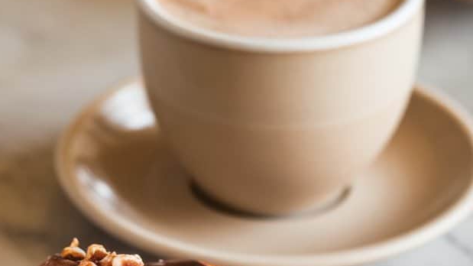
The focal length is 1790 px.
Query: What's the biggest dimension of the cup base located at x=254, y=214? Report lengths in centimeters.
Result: 4.9 cm
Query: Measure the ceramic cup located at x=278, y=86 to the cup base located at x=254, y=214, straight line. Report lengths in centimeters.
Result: 6.3 cm
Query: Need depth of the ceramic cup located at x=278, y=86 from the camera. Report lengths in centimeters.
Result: 54.5 cm
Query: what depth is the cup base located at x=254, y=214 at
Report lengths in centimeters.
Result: 59.6 cm
